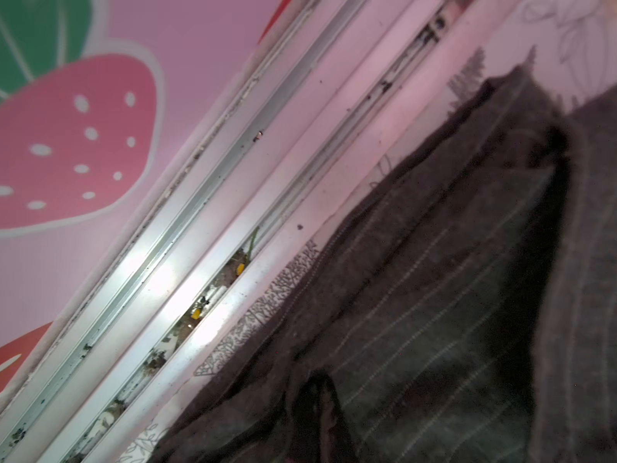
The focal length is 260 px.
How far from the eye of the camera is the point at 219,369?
0.117m

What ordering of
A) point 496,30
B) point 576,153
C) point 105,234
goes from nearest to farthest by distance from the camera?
point 576,153
point 496,30
point 105,234

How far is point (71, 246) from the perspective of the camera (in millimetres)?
123

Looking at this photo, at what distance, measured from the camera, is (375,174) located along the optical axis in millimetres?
104

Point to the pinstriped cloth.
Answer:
(440, 281)

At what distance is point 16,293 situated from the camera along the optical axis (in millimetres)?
122

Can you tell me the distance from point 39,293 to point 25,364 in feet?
0.122

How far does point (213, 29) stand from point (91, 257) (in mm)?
109

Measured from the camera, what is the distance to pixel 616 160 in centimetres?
6.7

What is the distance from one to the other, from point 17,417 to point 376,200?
0.202 metres

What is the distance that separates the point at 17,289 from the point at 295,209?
0.130m

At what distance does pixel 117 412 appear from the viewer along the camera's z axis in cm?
12.7

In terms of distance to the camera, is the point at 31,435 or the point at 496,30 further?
the point at 31,435

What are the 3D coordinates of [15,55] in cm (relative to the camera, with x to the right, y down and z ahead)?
(-7.2, -4.0, 6.9)

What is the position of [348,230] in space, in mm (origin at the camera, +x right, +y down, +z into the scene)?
(17, 0, 106)

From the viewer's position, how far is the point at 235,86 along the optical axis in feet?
0.366

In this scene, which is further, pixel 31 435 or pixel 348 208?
pixel 31 435

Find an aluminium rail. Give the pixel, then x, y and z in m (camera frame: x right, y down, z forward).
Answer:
[184,257], at (-0.056, 0.011, 0.119)

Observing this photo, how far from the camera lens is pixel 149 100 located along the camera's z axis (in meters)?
0.104
